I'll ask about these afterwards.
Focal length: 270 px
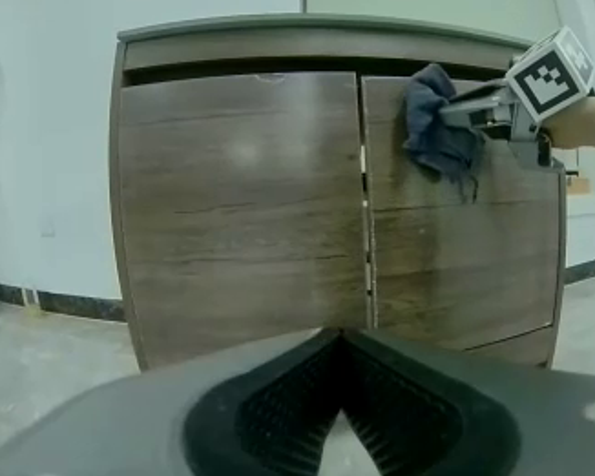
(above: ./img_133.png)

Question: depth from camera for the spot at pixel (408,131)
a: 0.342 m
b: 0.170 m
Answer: a

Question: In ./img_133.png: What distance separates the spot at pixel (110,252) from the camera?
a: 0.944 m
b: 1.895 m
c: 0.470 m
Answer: a

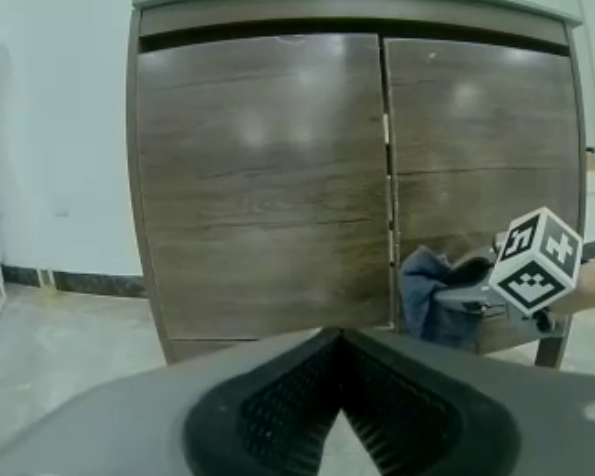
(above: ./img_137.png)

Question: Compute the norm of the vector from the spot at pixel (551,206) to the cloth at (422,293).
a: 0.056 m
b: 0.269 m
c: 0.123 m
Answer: b

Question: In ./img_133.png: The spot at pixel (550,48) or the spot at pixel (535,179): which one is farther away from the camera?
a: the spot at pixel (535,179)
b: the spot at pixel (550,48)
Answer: a

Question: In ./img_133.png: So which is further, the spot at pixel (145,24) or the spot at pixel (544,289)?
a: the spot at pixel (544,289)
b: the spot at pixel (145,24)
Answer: b

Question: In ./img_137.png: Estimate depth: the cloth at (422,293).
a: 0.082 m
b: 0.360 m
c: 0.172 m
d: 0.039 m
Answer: b

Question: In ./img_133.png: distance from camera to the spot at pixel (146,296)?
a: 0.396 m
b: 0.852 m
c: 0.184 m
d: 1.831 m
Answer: a

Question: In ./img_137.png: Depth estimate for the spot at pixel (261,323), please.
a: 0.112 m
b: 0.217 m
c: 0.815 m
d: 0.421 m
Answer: d

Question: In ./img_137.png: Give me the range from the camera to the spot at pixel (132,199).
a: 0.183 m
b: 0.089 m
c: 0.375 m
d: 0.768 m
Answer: c

